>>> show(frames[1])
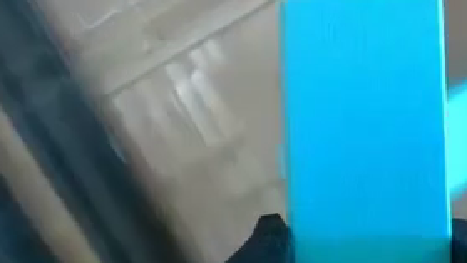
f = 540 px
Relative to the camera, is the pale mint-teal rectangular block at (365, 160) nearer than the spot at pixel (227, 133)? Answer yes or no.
Yes.
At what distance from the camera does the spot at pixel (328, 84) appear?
9.2 cm.
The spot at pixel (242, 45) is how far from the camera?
20.1 cm.
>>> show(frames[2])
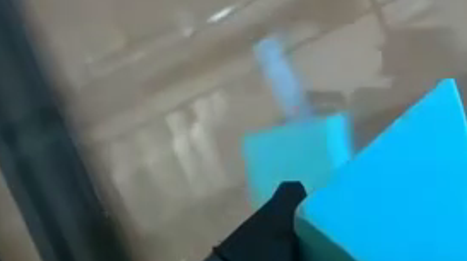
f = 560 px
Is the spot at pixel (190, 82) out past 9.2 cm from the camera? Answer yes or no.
Yes.
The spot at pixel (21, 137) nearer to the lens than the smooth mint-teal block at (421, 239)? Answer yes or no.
No.
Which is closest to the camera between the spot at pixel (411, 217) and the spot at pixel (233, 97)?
The spot at pixel (411, 217).
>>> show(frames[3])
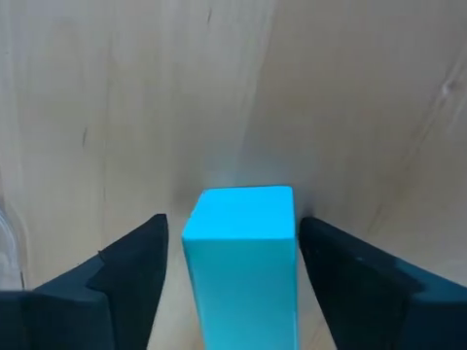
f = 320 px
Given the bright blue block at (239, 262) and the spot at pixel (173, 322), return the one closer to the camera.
The bright blue block at (239, 262).
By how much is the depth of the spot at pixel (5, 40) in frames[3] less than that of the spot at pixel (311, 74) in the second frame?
10.4 cm.
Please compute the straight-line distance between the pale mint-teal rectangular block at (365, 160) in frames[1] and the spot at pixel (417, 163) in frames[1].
0.9 cm.
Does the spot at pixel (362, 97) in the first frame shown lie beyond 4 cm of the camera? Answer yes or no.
Yes.
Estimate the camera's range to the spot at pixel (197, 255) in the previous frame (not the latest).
22.2 cm.
